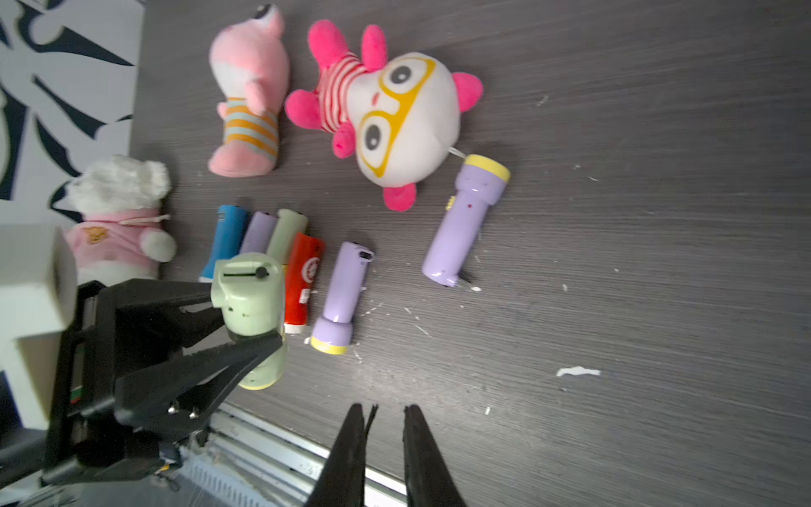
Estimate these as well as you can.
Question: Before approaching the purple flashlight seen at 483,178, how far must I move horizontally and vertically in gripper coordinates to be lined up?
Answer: 8.3 cm right and 3.0 cm up.

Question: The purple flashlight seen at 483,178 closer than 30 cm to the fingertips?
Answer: Yes.

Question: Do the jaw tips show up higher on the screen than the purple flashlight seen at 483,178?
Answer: No.

